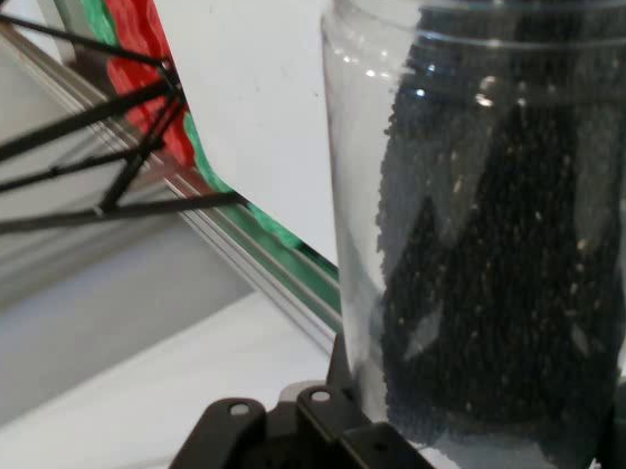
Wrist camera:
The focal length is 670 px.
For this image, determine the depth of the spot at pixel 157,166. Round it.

1.10m.

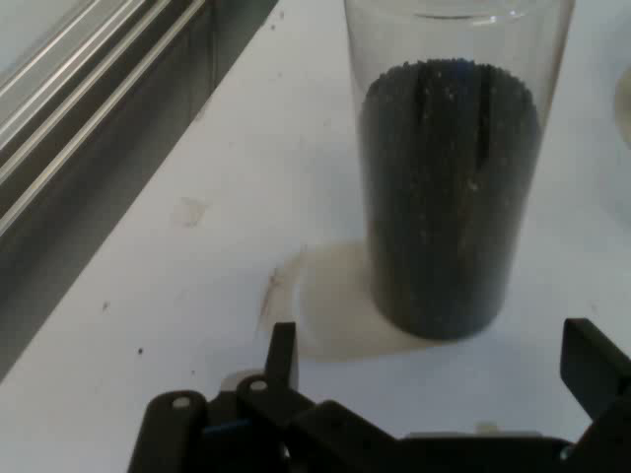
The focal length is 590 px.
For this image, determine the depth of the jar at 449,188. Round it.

0.21m.

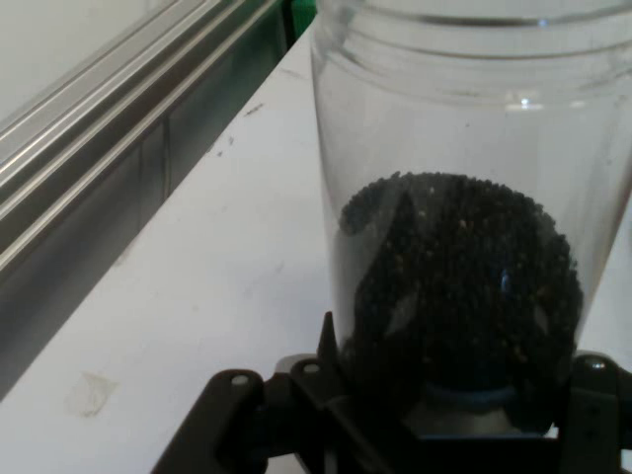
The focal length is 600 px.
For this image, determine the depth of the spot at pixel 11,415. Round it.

0.26m.

